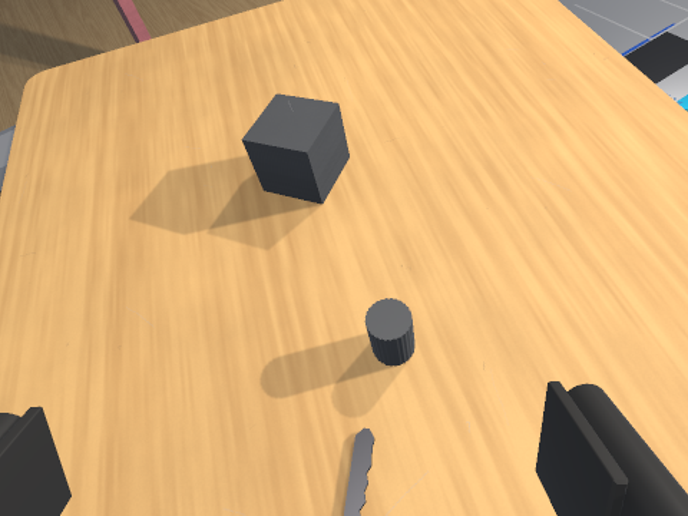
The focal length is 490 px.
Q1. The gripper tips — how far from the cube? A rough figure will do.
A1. 150 mm.

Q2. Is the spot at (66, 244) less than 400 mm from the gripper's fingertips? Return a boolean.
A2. True

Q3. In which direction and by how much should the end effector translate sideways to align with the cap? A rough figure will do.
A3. 26 mm right.

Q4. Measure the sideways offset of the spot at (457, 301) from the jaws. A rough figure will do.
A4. 57 mm right.

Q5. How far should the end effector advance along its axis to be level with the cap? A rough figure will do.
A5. 73 mm.

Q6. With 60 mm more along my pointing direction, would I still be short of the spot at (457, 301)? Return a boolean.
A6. True

